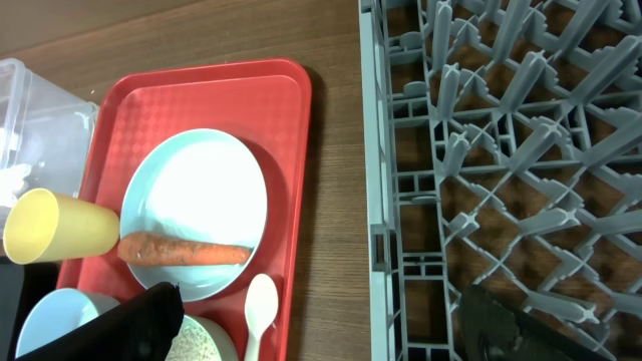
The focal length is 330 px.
For the fingers to line up with the dishwasher rack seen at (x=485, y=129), the hand should shift 14 cm to the right.
The image puts the dishwasher rack at a depth of 27 cm.
Relative to my fingers, the plate seen at (x=197, y=192) is on my left.
The Euclidean distance from the gripper fingertips to the red tray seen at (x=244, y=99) is 33 cm.
The cup sits 34 cm from the gripper's fingertips.
For the fingertips to be even with the plate seen at (x=197, y=192), the arm must advance 26 cm.
